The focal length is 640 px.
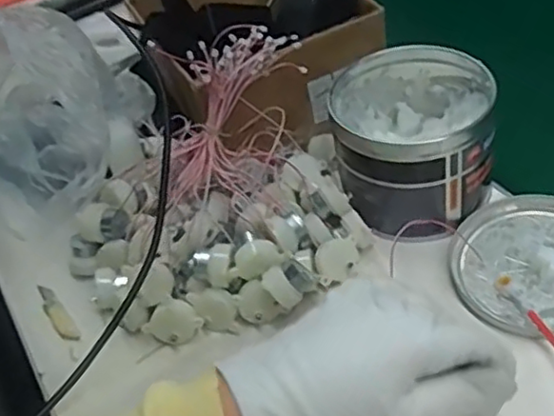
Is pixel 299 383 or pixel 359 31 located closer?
pixel 299 383

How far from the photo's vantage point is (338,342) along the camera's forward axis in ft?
1.073

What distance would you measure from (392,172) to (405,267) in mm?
74

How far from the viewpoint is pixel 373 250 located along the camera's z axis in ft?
1.673

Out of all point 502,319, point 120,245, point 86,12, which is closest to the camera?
point 502,319

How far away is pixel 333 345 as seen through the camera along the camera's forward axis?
327mm

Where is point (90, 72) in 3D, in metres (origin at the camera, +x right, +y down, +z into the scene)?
(-0.147, -0.109, 0.543)

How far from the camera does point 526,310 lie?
435 mm

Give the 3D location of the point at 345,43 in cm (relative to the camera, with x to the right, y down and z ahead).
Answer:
(6.2, -14.5, 56.9)

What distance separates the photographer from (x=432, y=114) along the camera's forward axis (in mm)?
565

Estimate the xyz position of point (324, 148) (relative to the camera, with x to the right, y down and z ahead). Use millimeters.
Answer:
(44, -53, 574)

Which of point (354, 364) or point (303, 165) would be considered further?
point (303, 165)

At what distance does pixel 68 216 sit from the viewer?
539mm

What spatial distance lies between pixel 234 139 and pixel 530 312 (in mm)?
275

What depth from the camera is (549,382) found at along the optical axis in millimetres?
398

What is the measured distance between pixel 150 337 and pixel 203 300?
0.200ft

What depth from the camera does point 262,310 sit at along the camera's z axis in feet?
1.536

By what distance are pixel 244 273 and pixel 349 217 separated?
0.097 metres

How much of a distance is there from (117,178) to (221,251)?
0.468 feet

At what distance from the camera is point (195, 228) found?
19.69 inches

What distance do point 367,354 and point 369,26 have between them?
0.353 m

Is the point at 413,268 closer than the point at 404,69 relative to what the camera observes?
Yes

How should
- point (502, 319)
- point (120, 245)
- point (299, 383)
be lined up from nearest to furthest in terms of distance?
1. point (299, 383)
2. point (502, 319)
3. point (120, 245)
